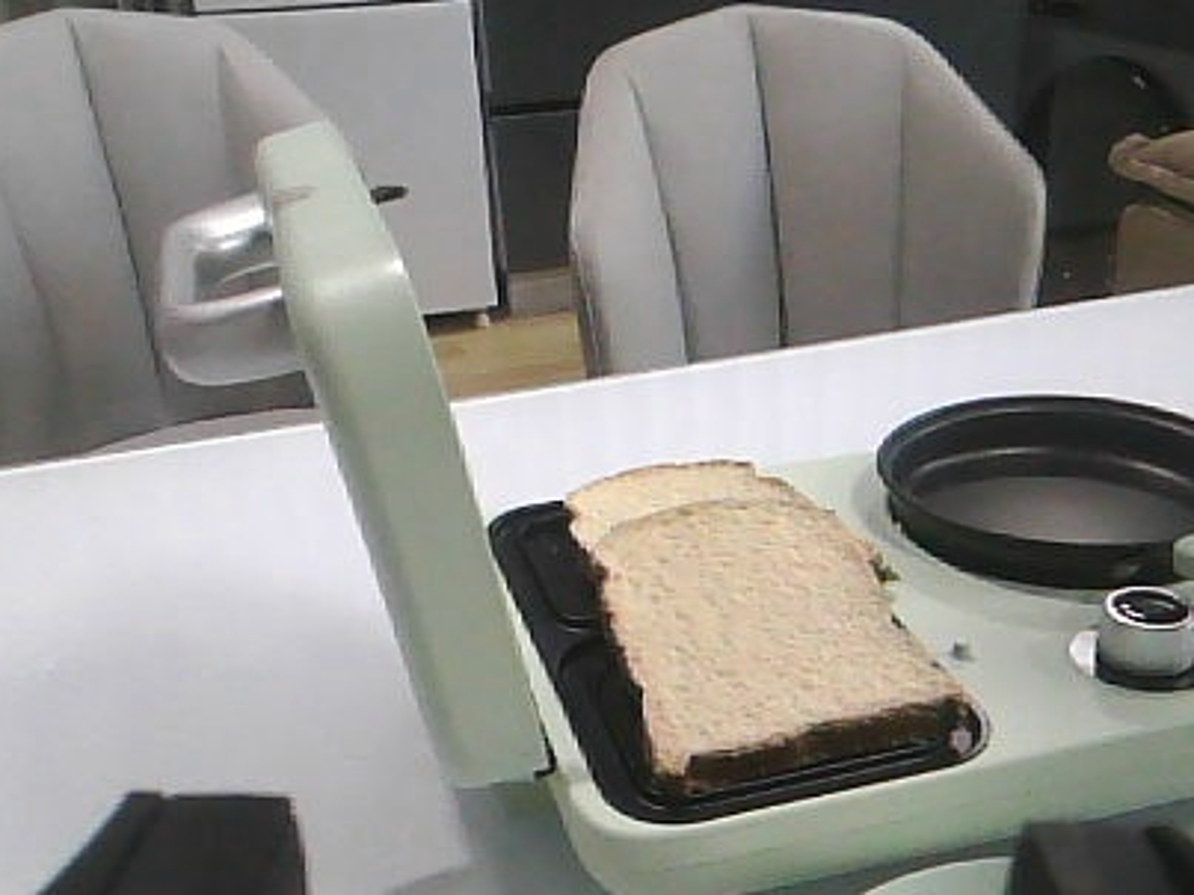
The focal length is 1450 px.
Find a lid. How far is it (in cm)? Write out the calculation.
Location: (359, 324)
Opposite edges: (345, 475), (457, 437)
Size in the image = sqrt((457 - 345)^2 + (475 - 437)^2) = 118 px
Real size: about 3.0 cm
Distance from the camera = focal length * real size / size in the image = 1450 * 3.0 / 118 = 36.9 cm
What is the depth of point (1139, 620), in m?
0.513
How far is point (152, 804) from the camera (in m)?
0.106
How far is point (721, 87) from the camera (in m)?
1.444
